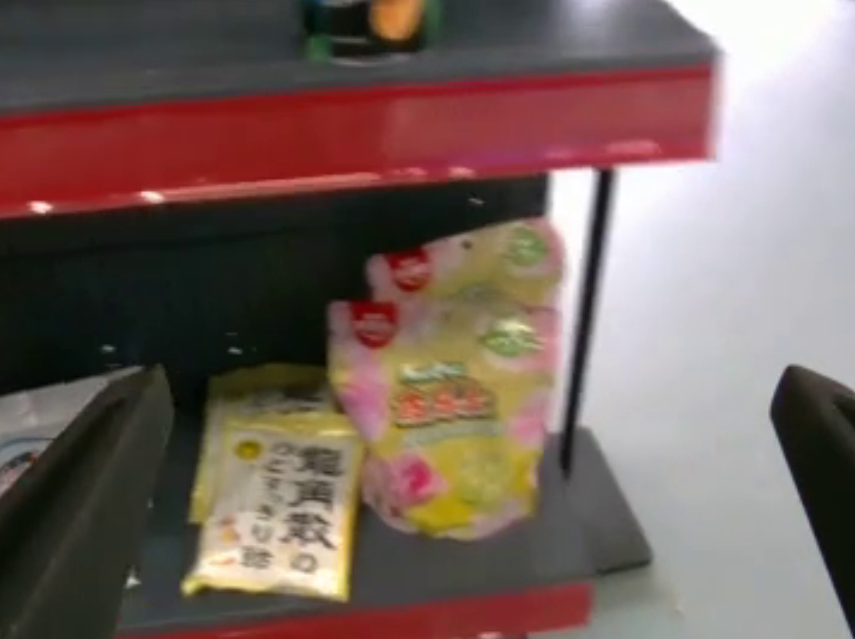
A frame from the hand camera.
[request] For a two-finger grasp, how wide is the yellow packet at pixel 279,530 (centimetres)? Return JSON.
[reply] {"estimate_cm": 12.0}
